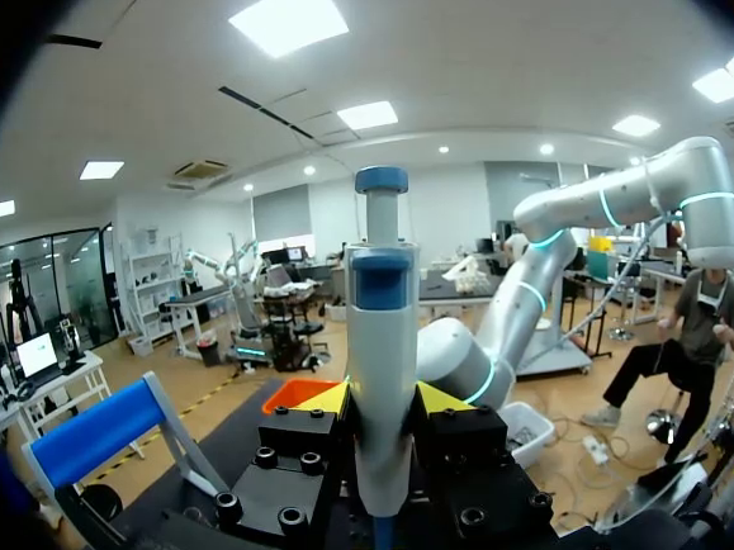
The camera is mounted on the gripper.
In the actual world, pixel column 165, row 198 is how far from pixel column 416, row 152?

4.57 metres

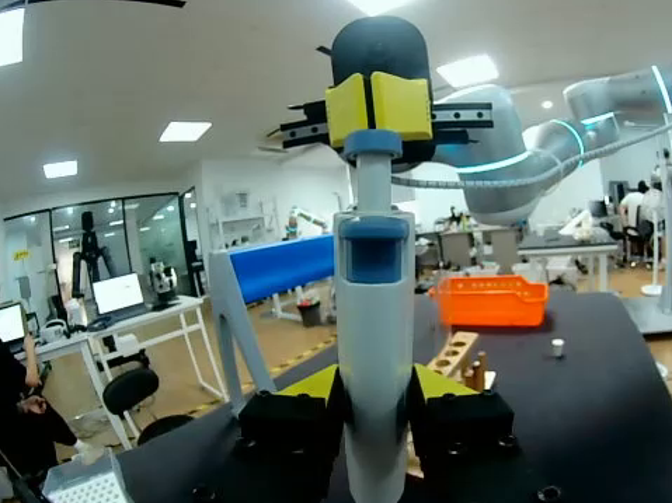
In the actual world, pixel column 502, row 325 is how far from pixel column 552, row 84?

3.79 metres

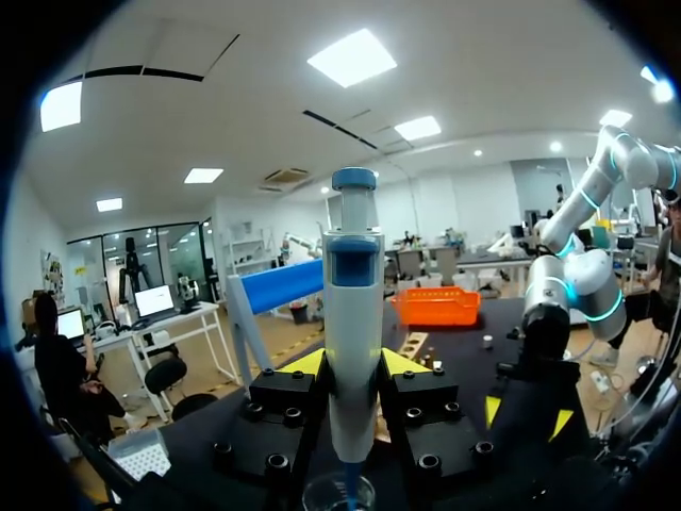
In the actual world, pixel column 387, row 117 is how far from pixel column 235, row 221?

3.76 metres

